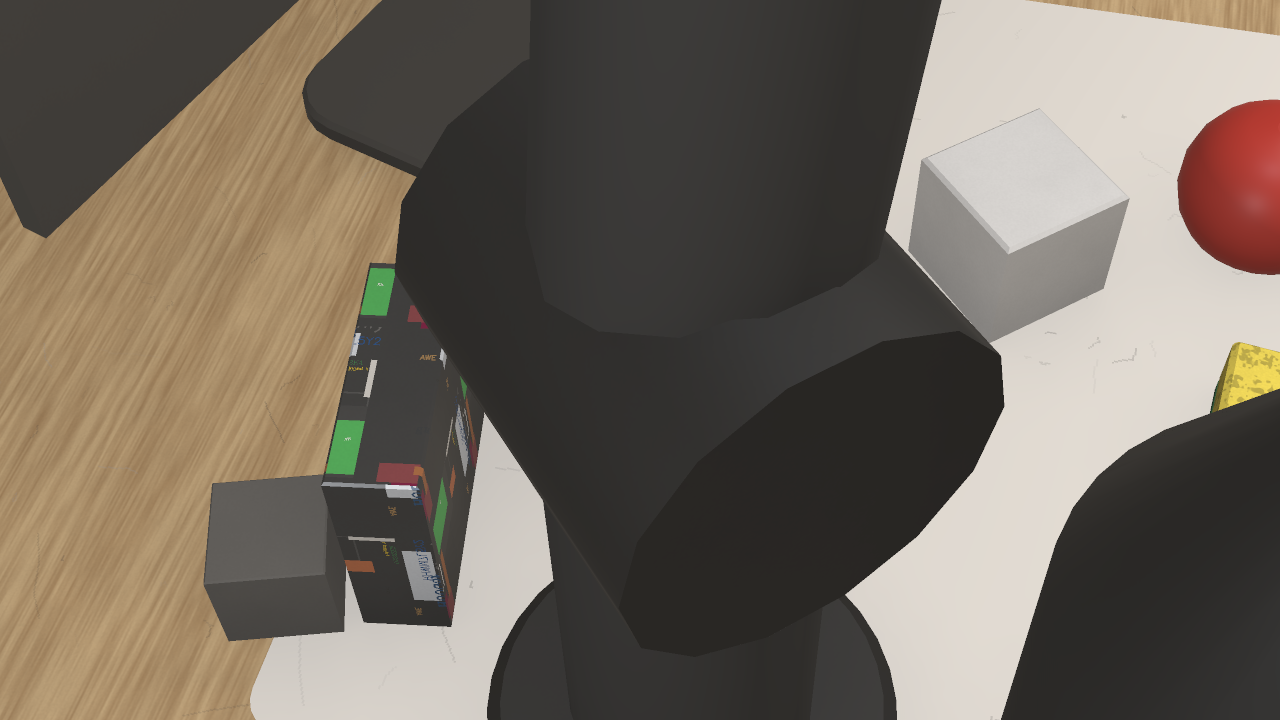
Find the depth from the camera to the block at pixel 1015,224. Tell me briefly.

Estimated at 55.8 centimeters.

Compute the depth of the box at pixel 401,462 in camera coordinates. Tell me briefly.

47.2 centimeters from the camera.

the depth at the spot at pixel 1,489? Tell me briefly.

Roughly 56.6 centimeters.

